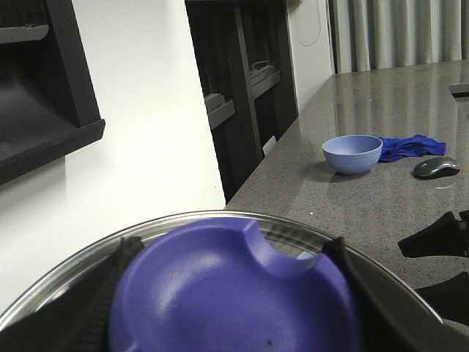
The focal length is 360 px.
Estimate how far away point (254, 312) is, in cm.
9.2
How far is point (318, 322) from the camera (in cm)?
8.9
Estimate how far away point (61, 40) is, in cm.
36.6
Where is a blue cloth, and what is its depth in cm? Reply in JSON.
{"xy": [418, 146], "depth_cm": 97.4}
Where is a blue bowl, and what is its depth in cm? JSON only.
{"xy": [210, 287], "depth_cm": 9.6}
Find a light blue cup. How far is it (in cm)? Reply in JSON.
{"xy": [346, 155], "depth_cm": 88.0}
